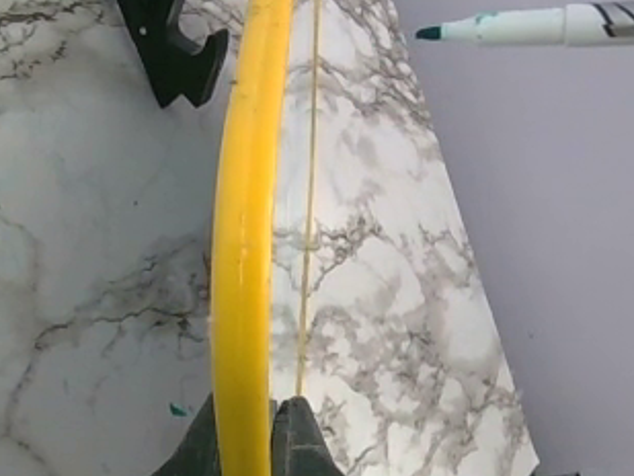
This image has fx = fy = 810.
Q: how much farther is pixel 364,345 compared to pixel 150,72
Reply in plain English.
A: Just about 3.9 inches.
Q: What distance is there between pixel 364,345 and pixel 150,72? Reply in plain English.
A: About 7.2 inches.
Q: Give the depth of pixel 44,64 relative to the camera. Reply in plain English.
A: It's about 11.2 inches away.
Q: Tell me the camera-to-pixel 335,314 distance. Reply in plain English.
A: 16.1 inches, roughly.
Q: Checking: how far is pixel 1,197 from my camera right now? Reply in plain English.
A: 9.8 inches or so.
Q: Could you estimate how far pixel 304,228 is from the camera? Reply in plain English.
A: Somewhere near 16.1 inches.
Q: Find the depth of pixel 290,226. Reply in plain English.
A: Depth: 15.7 inches.
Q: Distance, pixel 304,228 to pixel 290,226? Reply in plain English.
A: Roughly 0.5 inches.
